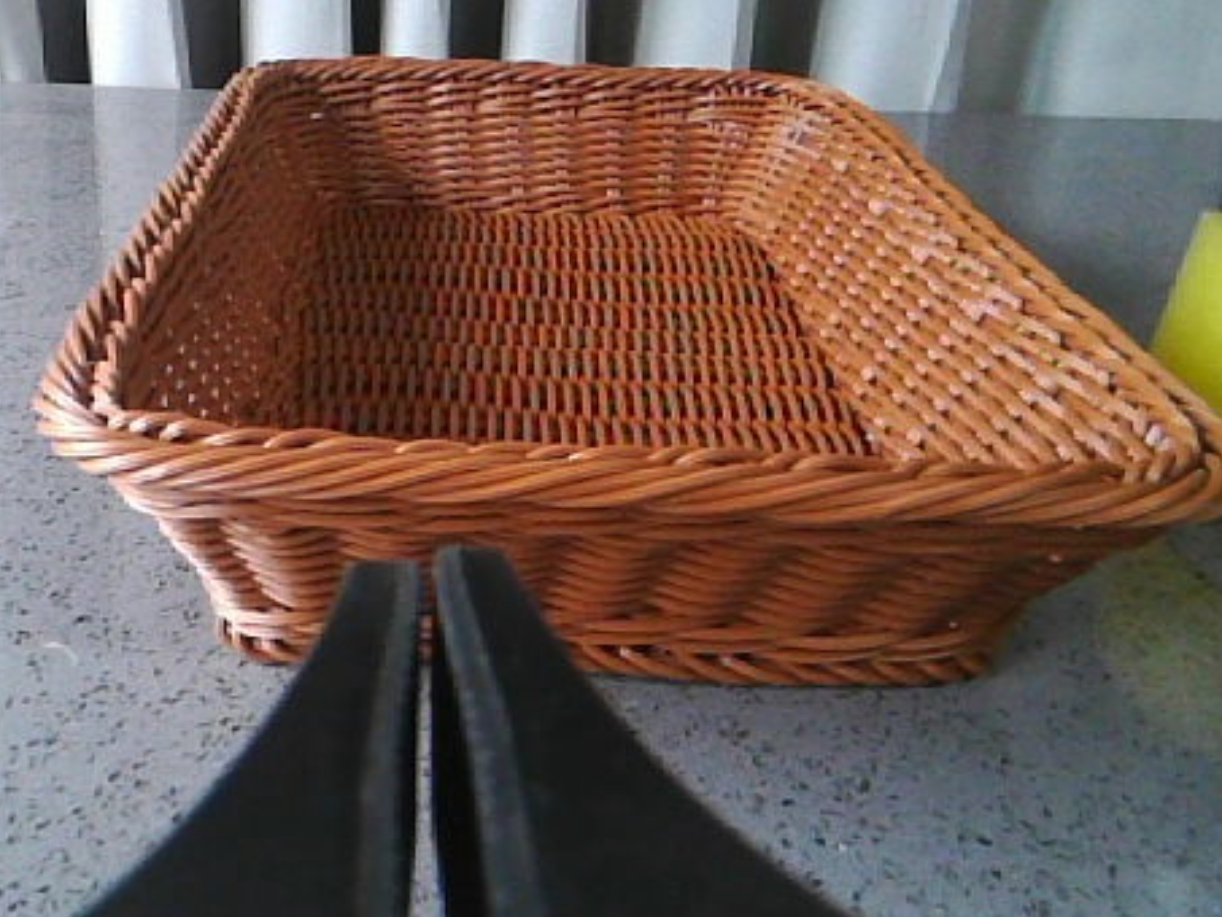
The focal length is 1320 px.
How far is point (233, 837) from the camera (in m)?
0.070
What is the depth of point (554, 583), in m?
0.273
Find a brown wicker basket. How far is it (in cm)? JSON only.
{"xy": [659, 335], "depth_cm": 44.6}
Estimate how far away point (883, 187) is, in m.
0.445
